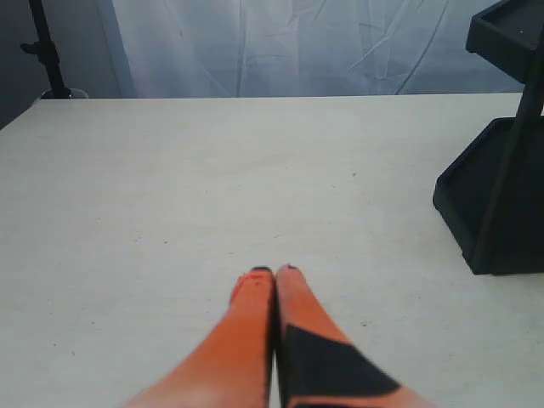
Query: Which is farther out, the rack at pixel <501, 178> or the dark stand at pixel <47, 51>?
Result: the dark stand
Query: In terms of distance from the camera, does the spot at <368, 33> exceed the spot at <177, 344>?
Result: yes
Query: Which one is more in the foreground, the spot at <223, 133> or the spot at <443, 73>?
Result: the spot at <223, 133>
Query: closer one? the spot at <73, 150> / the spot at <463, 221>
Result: the spot at <463, 221>
